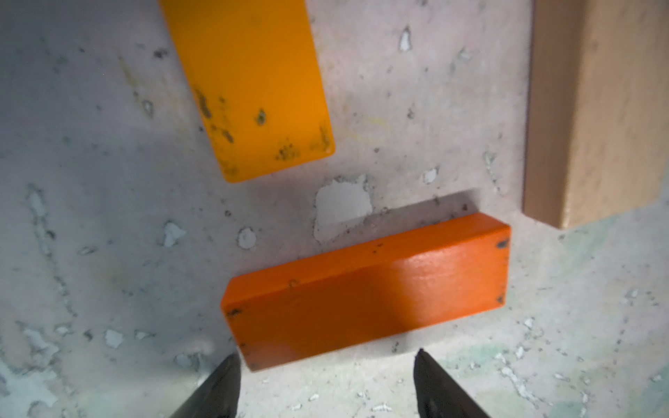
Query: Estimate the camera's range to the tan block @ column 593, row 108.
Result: 5.8 cm or so.
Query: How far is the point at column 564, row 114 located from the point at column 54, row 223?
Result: roughly 14.5 cm
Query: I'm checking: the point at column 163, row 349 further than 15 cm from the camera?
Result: no
